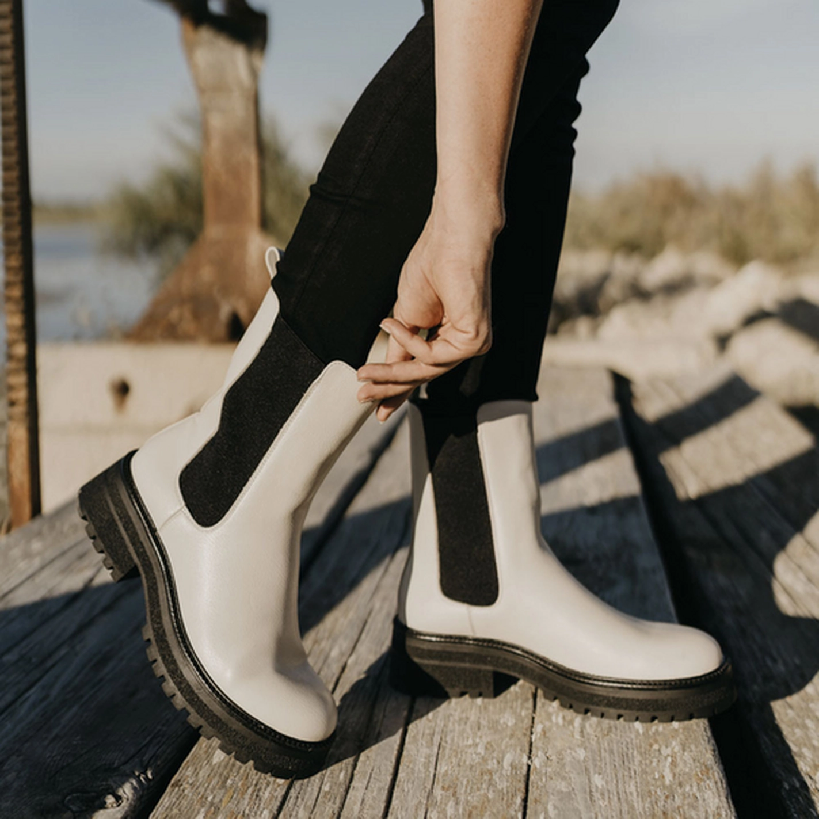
Q1. Can you tell how far the lugged rubber sole at <552, 679> is from the camera? Reply in plain English.
A1. The lugged rubber sole at <552, 679> appears at a camera distance of 100.7 centimetres.

Q2. Along its longest axis, how long is the lugged rubber sole at <552, 679>? Reply in plain English.
A2. Lengthwise, the lugged rubber sole at <552, 679> comes in at around 28.2 centimetres.

Q3. what length is the boot's black elastic side panel at <248, 424>
Reply in plain English.
A3. Judging from the image, the boot's black elastic side panel at <248, 424> is about 15.4 centimetres long.

